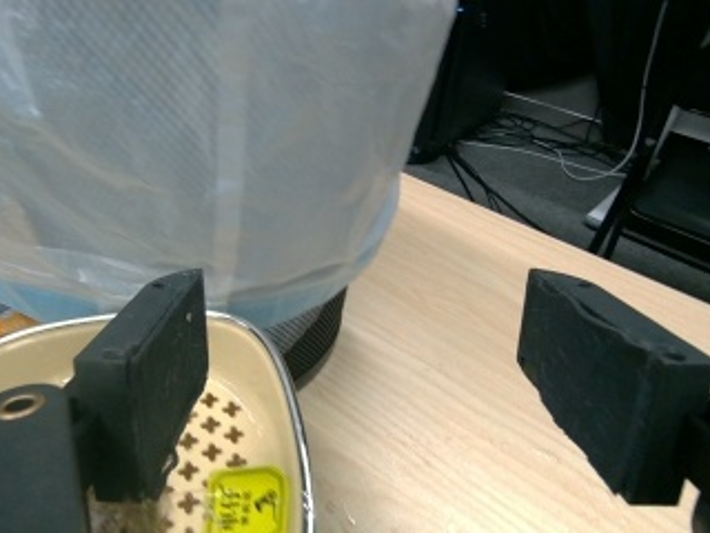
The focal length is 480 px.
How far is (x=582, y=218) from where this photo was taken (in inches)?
69.57

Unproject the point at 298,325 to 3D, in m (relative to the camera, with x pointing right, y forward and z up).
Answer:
(-0.035, 0.297, -0.036)

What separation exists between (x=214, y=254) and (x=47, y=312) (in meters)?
0.093

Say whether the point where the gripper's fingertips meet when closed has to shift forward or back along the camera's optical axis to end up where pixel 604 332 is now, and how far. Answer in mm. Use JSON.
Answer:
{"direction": "back", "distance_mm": 34}

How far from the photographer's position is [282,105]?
165 millimetres

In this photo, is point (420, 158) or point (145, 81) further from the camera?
point (420, 158)

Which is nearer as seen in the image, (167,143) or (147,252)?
(167,143)

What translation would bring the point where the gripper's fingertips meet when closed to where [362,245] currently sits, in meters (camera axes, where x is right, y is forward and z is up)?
(0.003, 0.150, 0.020)

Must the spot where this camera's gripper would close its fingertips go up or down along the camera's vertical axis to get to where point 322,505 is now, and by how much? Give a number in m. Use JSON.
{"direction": "down", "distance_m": 0.131}

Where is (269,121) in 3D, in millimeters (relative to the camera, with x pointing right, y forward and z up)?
(-30, 166, 51)

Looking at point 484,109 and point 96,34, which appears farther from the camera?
point 484,109

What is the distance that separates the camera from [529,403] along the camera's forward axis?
351 millimetres

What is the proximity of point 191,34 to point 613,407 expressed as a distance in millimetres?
145

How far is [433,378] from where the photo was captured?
1.178 feet

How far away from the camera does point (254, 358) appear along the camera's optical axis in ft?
0.664

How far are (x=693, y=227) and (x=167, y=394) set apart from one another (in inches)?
45.71

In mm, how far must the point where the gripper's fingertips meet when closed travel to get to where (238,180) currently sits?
86

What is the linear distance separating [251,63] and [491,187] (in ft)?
6.011

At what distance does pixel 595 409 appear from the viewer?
3.17 inches

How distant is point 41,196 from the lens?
17.5 centimetres

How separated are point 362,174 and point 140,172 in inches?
3.63

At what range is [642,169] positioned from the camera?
1.074 metres

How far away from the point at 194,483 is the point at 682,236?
3.641 feet

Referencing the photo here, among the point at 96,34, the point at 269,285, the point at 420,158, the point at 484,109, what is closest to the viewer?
the point at 96,34

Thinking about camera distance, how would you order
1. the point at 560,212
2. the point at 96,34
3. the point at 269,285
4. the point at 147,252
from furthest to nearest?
the point at 560,212, the point at 269,285, the point at 147,252, the point at 96,34

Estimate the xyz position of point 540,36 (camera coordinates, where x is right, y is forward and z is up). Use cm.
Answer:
(84.1, 225.4, 104.8)

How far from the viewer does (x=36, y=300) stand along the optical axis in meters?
0.214
